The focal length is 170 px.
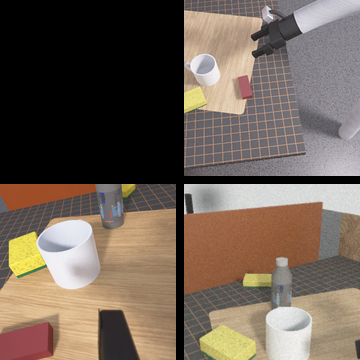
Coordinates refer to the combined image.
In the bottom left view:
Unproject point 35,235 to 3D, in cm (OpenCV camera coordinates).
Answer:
(-11.7, -8.2, 38.3)

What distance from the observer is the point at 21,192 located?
2.388ft

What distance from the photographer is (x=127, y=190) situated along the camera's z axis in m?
0.484

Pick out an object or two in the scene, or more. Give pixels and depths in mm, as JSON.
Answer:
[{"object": "mug", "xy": [74, 260], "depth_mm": 252}, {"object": "block", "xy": [19, 346], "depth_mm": 220}, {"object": "bottle", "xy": [110, 201], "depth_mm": 354}, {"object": "sponge", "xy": [25, 255], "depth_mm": 333}]

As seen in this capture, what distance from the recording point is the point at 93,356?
0.691 feet

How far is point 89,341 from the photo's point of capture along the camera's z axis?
22.5 centimetres

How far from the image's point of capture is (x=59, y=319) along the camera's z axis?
10.16 inches

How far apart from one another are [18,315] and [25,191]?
628 millimetres

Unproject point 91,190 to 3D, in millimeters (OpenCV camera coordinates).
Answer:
(17, -350, 726)

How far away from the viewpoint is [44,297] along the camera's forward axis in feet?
0.969

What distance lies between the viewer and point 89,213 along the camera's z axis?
19.08 inches

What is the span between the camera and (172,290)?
251mm

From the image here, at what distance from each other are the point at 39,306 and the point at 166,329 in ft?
0.635

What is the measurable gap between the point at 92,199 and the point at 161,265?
358 mm
